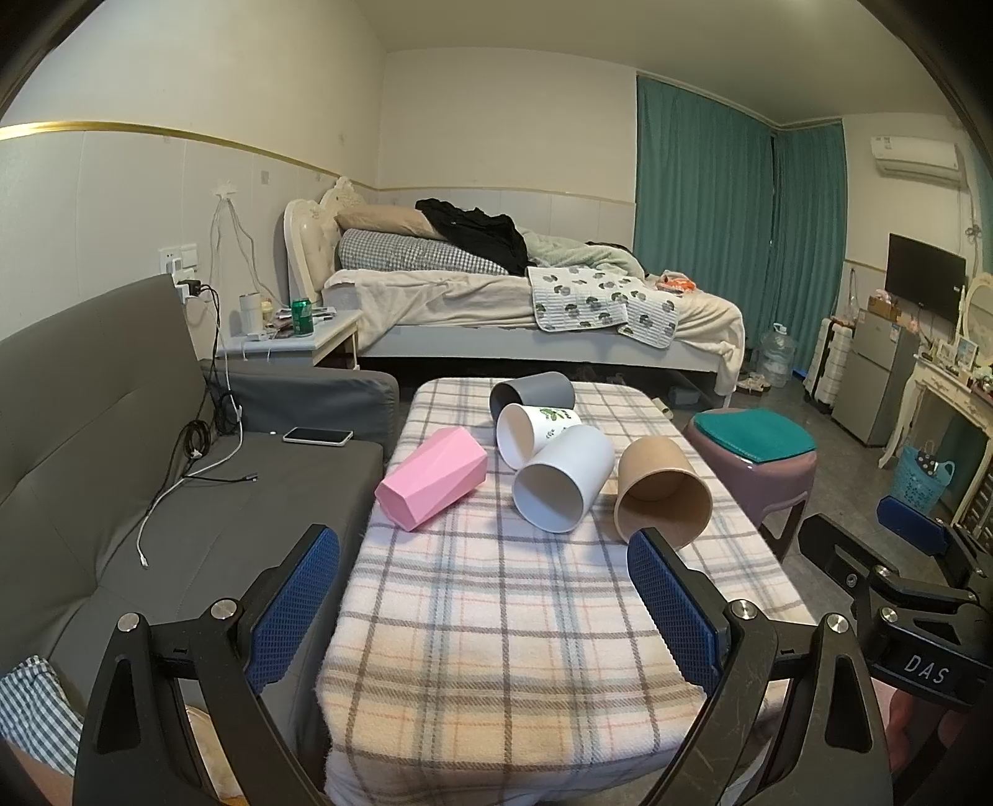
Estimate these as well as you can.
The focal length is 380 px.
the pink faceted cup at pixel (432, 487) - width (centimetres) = 5.8
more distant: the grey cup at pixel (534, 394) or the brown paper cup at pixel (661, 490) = grey cup
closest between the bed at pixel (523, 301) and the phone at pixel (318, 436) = phone
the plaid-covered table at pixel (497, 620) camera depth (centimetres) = 24.7
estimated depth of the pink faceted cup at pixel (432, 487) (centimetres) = 32.1
